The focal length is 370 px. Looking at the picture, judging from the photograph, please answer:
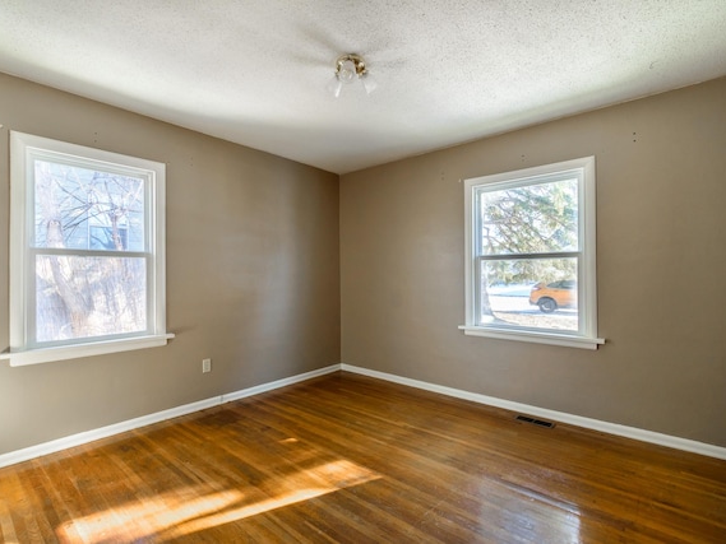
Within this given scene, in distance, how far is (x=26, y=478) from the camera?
2193 mm

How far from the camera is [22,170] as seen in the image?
240 cm

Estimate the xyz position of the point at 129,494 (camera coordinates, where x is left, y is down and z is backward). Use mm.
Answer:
(1342, 1282, -2075)

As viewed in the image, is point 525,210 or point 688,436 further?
point 525,210

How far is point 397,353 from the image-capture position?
4.32 metres

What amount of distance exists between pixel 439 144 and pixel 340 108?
1.29 m

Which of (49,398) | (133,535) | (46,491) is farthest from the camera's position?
(49,398)

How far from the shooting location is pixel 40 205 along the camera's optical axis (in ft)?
8.25

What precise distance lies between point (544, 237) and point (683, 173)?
39.0 inches

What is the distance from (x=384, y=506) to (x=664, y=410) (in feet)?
7.28

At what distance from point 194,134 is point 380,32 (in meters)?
2.12

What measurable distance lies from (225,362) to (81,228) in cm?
169

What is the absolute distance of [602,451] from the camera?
269 centimetres

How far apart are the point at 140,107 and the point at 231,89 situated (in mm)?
859

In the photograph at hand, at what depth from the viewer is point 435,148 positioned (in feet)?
13.0

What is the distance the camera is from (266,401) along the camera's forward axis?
3617mm

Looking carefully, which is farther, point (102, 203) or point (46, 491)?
point (102, 203)

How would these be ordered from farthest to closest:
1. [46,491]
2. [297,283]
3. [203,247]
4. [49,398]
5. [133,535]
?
[297,283] → [203,247] → [49,398] → [46,491] → [133,535]

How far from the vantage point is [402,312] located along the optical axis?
4.28 meters

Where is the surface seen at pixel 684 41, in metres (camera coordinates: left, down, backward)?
(-1.83, -1.32, -2.22)

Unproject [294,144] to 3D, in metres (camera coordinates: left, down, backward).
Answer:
(0.71, -1.31, -3.79)

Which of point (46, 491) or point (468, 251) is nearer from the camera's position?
point (46, 491)

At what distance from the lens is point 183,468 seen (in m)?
2.38
